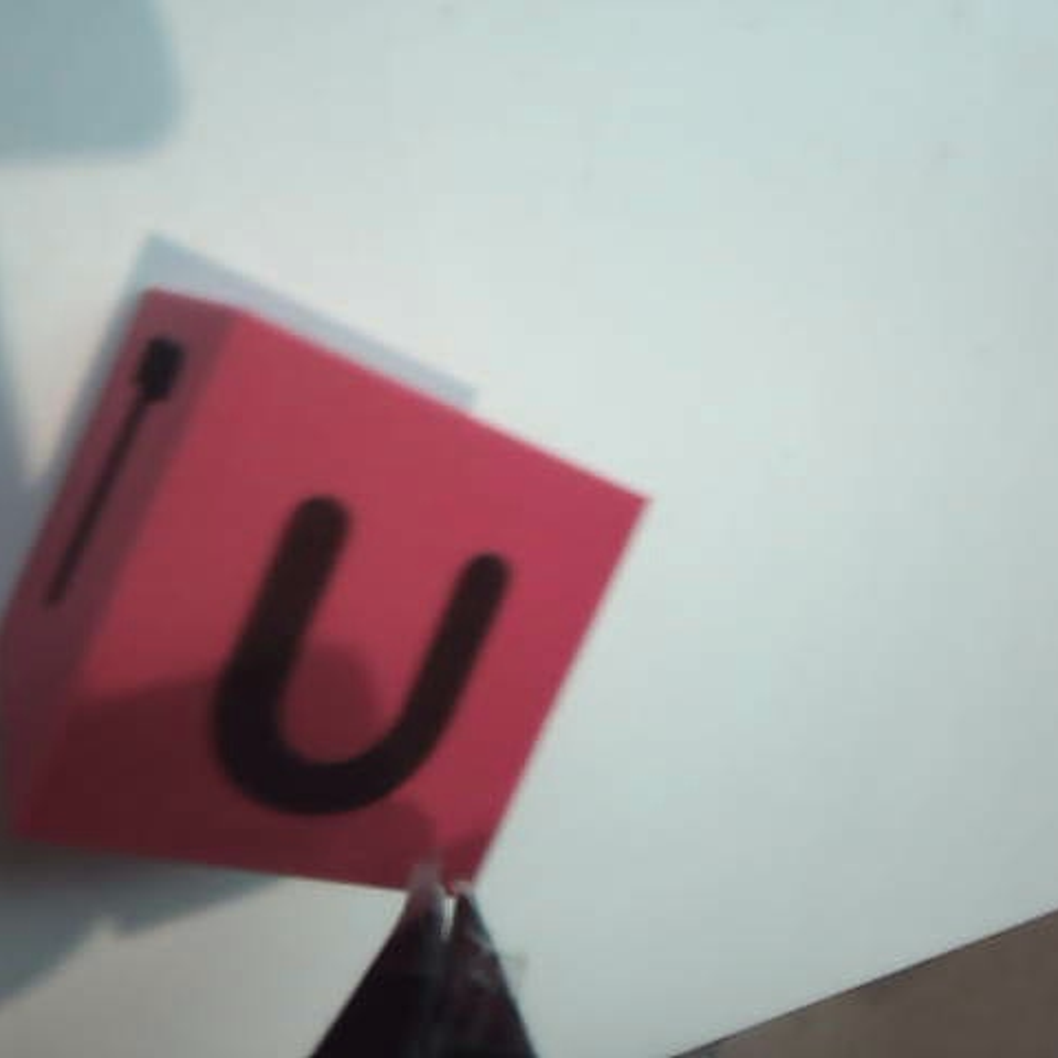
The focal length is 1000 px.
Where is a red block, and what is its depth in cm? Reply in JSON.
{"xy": [300, 611], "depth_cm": 9.8}
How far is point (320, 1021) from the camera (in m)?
0.170
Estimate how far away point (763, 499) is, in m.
0.194
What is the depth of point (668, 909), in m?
0.206
